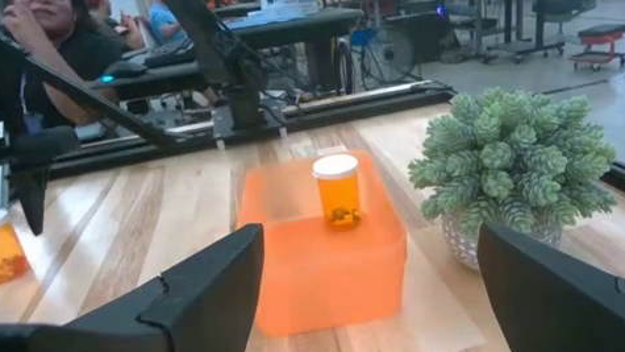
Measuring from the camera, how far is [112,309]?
0.07 meters

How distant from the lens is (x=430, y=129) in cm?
33.8

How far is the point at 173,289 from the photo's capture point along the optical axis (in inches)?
2.79

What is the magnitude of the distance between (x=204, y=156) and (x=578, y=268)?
2.219 ft

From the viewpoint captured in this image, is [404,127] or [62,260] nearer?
[62,260]

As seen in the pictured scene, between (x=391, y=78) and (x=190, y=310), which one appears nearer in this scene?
(x=190, y=310)

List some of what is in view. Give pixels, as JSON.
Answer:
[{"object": "person", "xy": [41, 17]}]

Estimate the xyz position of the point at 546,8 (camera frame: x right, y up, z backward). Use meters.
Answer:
(2.037, 1.452, -3.563)

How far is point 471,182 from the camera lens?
0.977ft

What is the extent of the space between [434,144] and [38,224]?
1.344 feet

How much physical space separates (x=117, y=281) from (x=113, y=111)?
14.35 inches

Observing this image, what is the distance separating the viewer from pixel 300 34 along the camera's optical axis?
129.6cm

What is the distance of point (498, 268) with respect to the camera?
0.09m

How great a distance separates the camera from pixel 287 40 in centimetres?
129.7

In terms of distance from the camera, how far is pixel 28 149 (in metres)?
0.42

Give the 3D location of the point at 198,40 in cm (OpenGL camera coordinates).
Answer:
(-16.9, 20.2, -63.8)

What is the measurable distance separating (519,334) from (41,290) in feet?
1.53

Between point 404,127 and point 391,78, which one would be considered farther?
point 391,78
